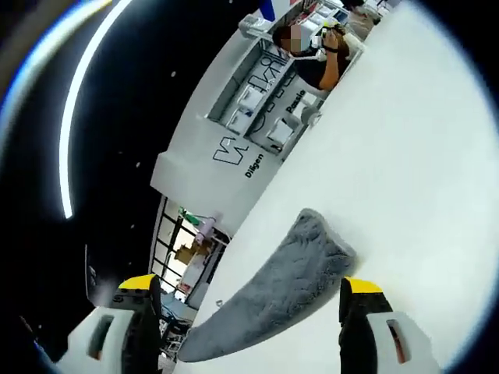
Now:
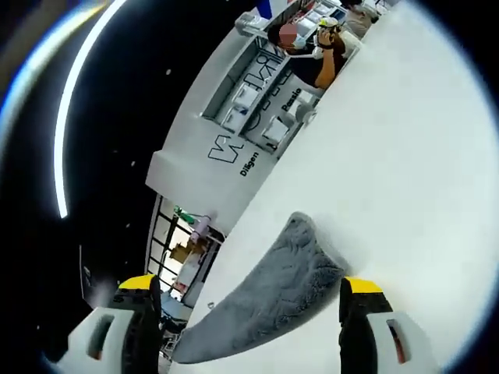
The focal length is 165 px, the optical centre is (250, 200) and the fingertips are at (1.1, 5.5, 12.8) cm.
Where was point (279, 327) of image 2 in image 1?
[292, 316]
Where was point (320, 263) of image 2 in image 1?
[331, 251]
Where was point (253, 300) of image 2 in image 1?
[264, 294]
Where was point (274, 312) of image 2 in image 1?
[287, 302]
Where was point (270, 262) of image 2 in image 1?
[281, 257]
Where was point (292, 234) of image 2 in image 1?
[302, 230]
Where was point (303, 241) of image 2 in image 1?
[313, 235]
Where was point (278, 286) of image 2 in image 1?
[290, 277]
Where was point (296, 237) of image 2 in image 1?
[306, 232]
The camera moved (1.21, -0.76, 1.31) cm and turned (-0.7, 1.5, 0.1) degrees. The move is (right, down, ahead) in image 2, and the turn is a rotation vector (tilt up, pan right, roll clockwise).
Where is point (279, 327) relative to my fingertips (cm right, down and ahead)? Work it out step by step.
In image 1: (292, 316)
Lens distortion: too large to triangulate
Estimated depth ≈ 13.6 cm
Right of the camera ≈ 3.1 cm
Down from the camera ≈ 13.6 cm
From the fingertips = (right, down, depth) − fingertips = (3.1, 13.6, 13.6) − (1.1, 5.5, 12.8) = (2.0, 8.1, 0.8) cm
Between the fingers? no
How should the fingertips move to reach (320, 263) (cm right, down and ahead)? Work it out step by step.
In image 1: (331, 251)
Lens distortion: noticeable, but triangulation still works here
With the camera's turn undone = (331, 251) rotated by (0.7, -1.5, -0.1) degrees = (326, 248)
Disparity in y = 248 − 263 = -15 px
Pixels from centre = 248 − 200 = 48 px
Depth = (focal length × move down − pixels from centre × move ahead) ÷ disparity = (165 × (-0.76) − 48 × 1.31) ÷ (-15) = (-125.4 − 62.88) ÷ (-15) = -188.28 ÷ (-15) = 12.6 cm
Right of the camera ≈ 6.0 cm
Down from the camera ≈ 5.3 cm
From the fingertips = (right, down, depth) − fingertips = (6.0, 5.3, 12.6) − (1.1, 5.5, 12.8) = (4.9, -0.2, -0.2) cm
Between the fingers? maybe
